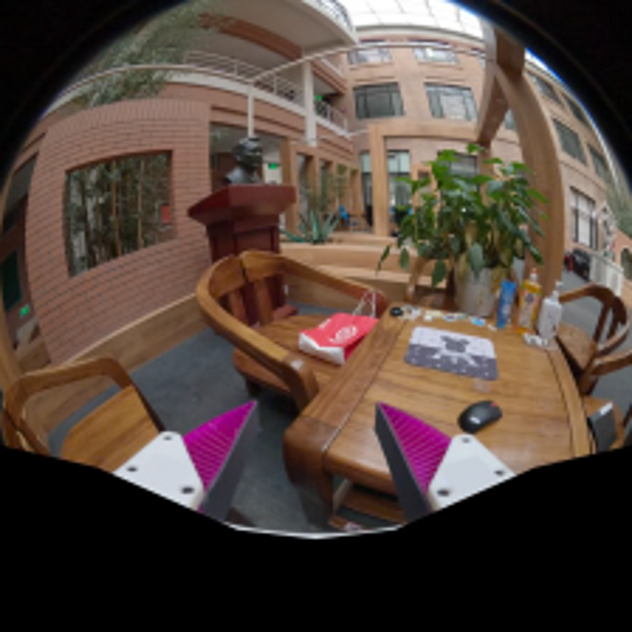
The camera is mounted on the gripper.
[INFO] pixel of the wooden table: (382, 390)
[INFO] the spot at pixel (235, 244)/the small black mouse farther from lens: the spot at pixel (235, 244)
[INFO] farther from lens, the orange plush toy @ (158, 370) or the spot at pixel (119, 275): no orange plush toy in this image
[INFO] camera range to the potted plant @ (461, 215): 0.95m
